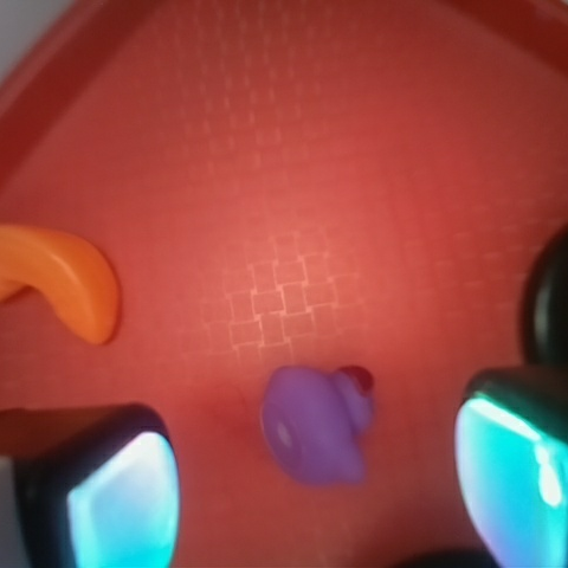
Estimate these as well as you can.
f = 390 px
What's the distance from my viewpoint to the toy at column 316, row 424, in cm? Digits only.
9.5
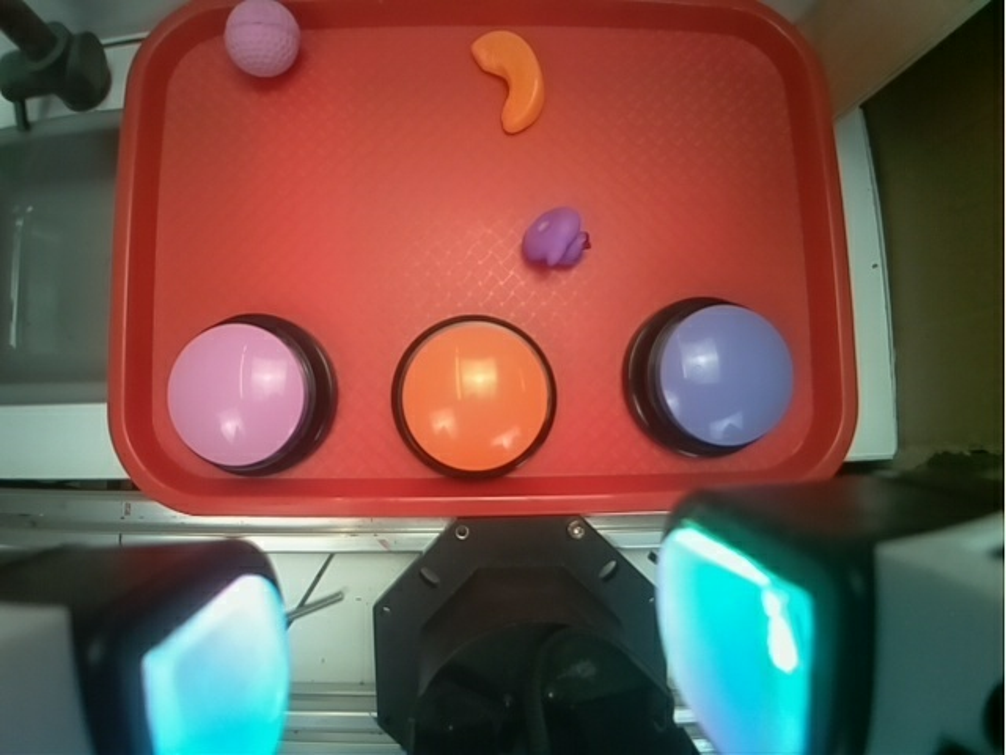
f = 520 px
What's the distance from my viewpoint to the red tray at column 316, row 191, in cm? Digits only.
29.5
